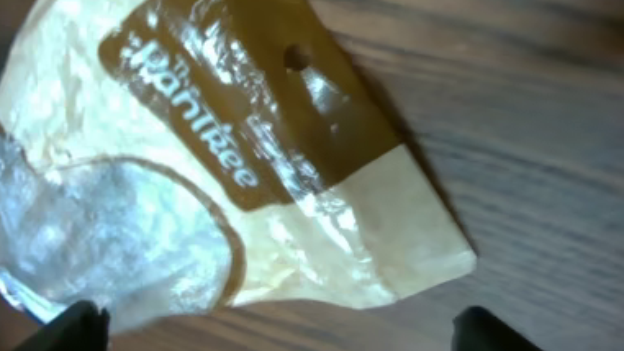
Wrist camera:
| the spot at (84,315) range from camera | 0.086 m |
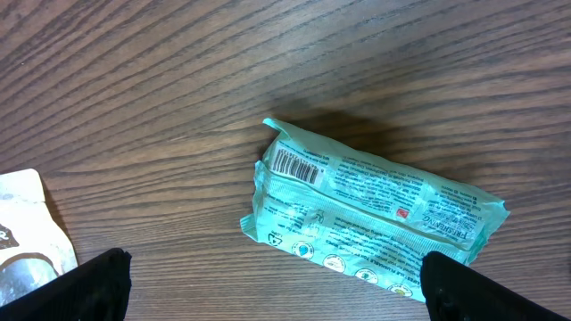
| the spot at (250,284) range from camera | 0.220 m |
